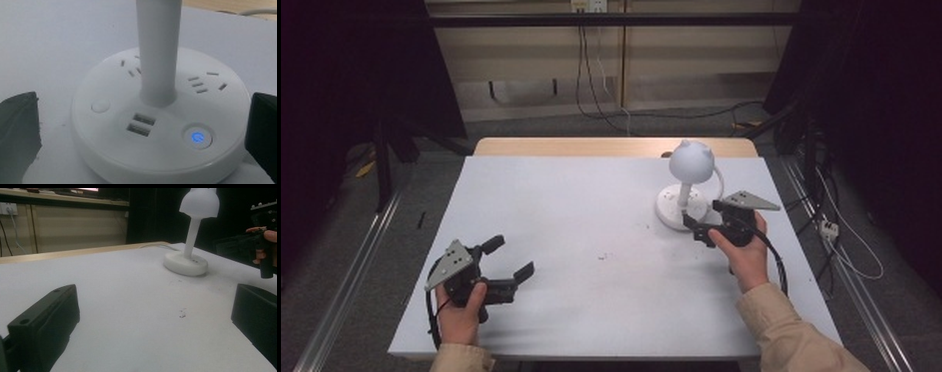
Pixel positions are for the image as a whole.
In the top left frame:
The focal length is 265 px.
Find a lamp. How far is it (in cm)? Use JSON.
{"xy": [159, 120], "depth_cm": 15.5}
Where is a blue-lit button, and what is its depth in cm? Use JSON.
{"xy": [198, 137], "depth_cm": 14.3}
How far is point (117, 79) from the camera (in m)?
0.185
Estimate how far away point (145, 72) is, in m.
0.152
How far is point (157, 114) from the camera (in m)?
0.158
